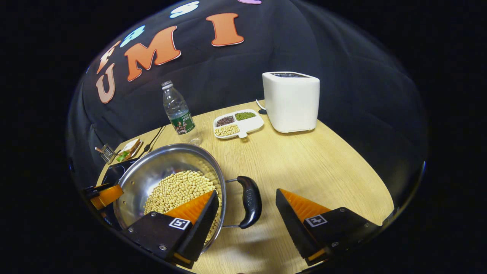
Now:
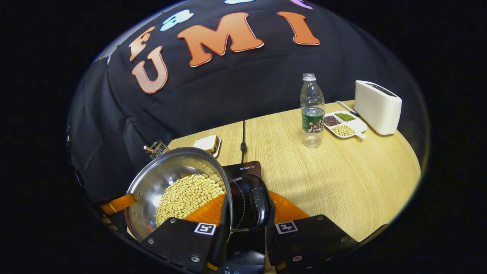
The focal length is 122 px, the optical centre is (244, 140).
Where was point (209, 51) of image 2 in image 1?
[140, 67]
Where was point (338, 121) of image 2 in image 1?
[232, 121]
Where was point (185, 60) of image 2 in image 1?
[126, 75]
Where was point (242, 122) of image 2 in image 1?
[162, 127]
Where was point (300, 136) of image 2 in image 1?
[186, 138]
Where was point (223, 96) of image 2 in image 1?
[151, 104]
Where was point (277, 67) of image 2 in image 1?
[193, 73]
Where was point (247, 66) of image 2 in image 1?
[167, 76]
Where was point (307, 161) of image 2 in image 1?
hidden
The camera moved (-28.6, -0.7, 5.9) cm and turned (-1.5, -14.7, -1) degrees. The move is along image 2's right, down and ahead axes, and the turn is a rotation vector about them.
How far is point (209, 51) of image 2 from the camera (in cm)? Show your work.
Same point in image 1: (140, 67)
Lens distortion: too large to triangulate
Estimated depth ≈ 41.5 cm
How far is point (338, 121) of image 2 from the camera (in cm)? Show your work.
Same point in image 1: (232, 121)
Lens distortion: too large to triangulate
Estimated depth ≈ 34.5 cm
